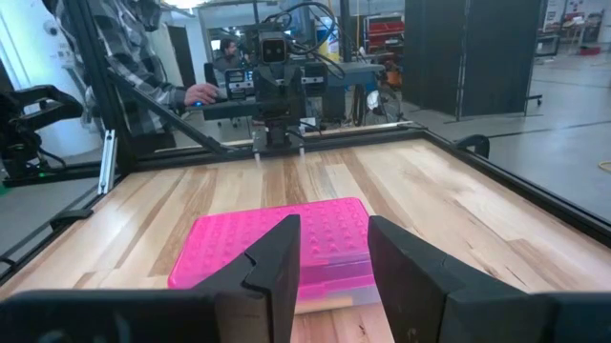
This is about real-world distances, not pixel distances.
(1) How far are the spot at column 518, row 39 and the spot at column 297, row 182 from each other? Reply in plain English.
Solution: The spot at column 518, row 39 and the spot at column 297, row 182 are 441.8 centimeters apart.
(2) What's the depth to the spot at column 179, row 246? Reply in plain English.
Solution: Along the camera's viewing axis, the spot at column 179, row 246 is 43.1 centimeters out.
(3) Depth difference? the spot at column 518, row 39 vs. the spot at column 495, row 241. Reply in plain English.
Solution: The distance from the camera to the spot at column 518, row 39 exceeds that to the spot at column 495, row 241 by 336.4 centimeters.
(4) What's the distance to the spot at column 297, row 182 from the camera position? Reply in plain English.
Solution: The picture puts the spot at column 297, row 182 at a depth of 60.0 centimeters.
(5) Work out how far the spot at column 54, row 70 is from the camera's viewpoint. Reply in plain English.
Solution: Measured from the camera, the spot at column 54, row 70 is 358.3 centimeters away.
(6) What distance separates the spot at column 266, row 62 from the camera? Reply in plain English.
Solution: The spot at column 266, row 62 sits 56.8 centimeters from the camera.
